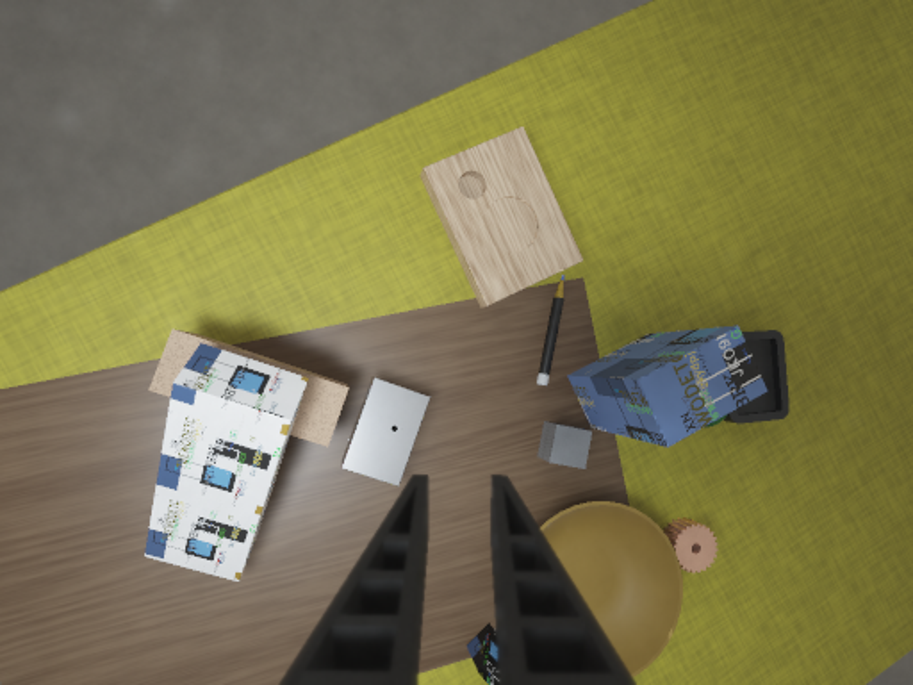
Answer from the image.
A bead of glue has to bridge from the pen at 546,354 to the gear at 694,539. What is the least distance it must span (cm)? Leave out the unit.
16.3

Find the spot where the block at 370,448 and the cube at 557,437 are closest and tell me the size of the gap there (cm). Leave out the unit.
10.3

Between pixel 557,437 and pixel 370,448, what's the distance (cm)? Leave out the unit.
14.6

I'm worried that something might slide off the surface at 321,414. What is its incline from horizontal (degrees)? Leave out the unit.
0

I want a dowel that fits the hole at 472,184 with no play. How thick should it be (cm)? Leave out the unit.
2.3

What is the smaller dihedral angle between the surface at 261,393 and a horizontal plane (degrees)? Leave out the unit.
51

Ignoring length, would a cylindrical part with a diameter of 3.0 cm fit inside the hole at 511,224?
Yes.

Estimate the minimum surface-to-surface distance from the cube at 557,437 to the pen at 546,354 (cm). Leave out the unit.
2.9

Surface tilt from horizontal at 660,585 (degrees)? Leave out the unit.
55

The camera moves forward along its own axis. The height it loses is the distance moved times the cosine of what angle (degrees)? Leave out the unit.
11

